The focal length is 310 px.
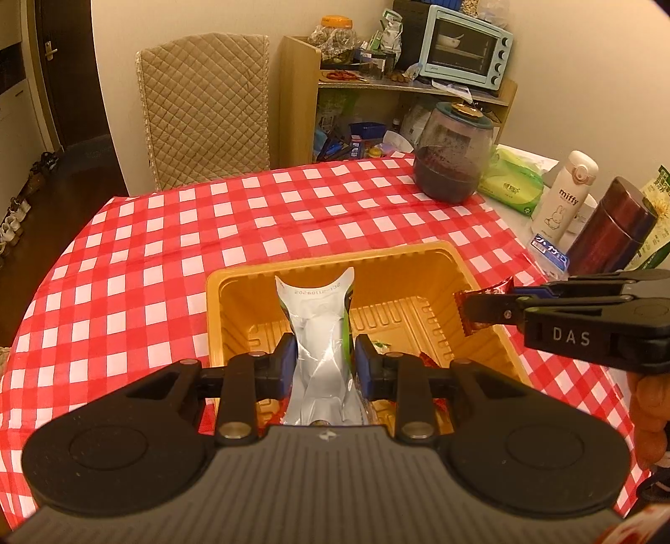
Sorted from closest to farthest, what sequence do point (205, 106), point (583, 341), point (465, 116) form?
point (583, 341) < point (465, 116) < point (205, 106)

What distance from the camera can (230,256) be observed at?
383 millimetres

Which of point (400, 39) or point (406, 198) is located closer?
point (406, 198)

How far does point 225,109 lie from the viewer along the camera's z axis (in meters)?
0.898

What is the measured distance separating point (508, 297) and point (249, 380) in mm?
157

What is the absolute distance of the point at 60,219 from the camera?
57.76 inches

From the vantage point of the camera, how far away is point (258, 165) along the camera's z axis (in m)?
1.084

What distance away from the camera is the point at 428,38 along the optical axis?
846mm

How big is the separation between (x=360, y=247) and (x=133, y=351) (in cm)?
31.2

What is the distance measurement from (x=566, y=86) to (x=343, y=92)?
932mm

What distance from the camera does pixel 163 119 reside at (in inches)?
32.44

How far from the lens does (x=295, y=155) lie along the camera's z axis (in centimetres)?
111.5

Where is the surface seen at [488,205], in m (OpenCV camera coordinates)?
(0.306, -0.110, 0.529)

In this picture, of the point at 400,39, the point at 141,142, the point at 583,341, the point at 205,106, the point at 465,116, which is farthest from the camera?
the point at 141,142

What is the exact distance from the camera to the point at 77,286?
324 millimetres

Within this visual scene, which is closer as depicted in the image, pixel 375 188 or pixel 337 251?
pixel 337 251

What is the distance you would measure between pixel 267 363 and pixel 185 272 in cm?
30.3

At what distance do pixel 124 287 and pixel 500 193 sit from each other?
0.656 m

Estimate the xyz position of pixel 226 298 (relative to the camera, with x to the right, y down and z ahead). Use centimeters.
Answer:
(-9.6, 3.3, 28.6)

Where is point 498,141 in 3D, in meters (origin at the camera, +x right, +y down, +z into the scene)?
(0.797, -0.568, 1.206)

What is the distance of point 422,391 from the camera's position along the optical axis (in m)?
0.076

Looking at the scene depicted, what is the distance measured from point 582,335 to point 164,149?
1108 millimetres

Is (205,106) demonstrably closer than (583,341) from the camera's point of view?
No
